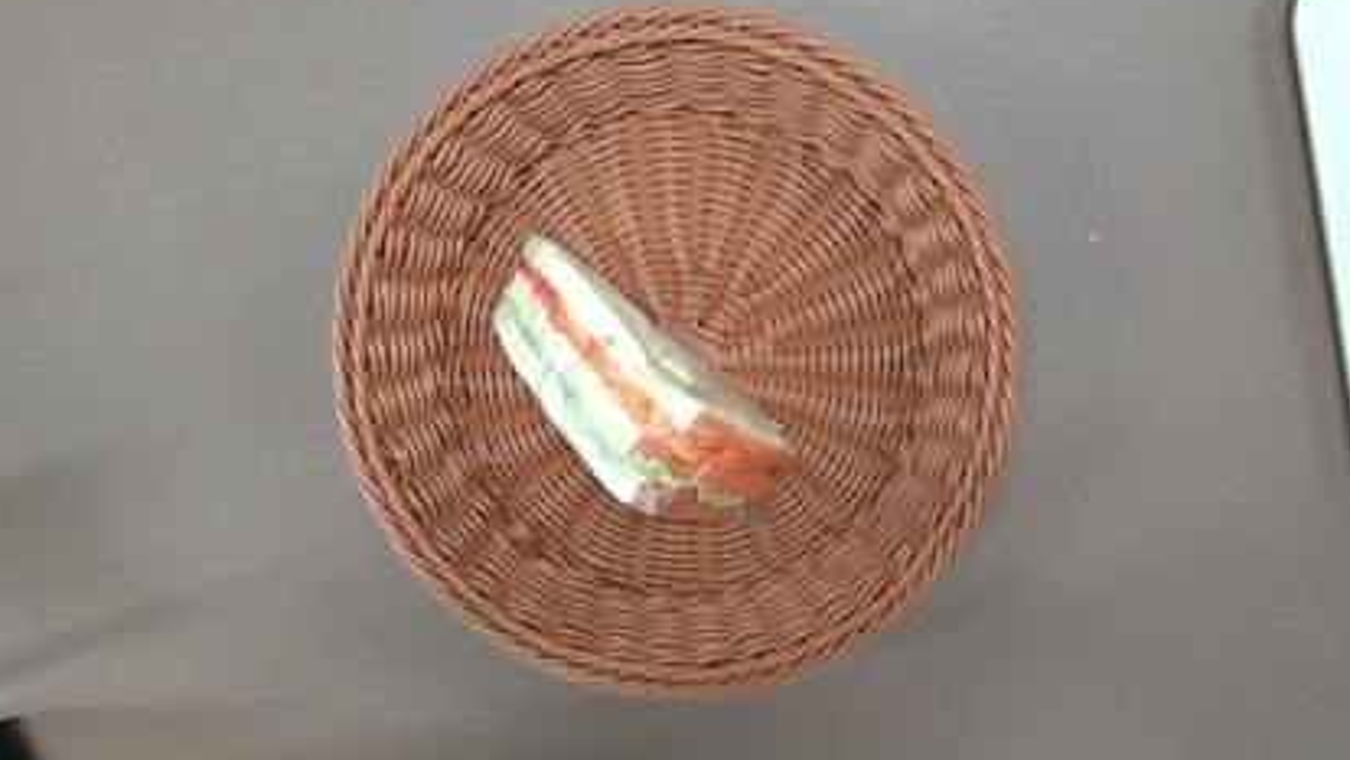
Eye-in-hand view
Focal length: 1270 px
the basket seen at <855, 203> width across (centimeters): 29.1
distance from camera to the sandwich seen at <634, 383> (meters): 0.485
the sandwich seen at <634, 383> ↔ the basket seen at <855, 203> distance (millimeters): 149
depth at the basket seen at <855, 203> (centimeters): 56.0
